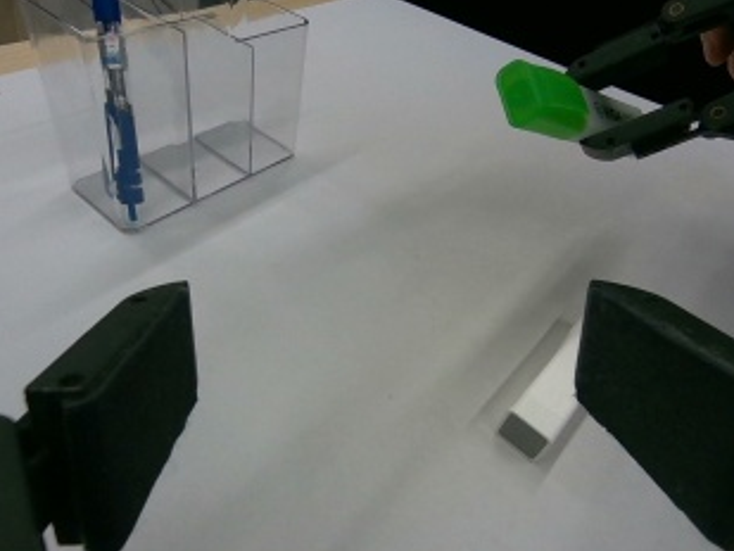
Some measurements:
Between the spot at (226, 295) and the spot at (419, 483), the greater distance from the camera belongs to the spot at (226, 295).
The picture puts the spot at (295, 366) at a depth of 222 millimeters.
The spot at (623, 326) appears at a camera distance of 85 millimeters.
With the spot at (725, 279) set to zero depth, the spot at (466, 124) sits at 89 millimeters.
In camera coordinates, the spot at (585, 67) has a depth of 221 millimeters.
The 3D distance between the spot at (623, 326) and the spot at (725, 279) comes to 297 millimeters.
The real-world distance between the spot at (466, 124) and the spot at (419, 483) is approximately 299 millimeters.
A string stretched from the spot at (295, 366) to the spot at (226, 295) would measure 52 millimeters.
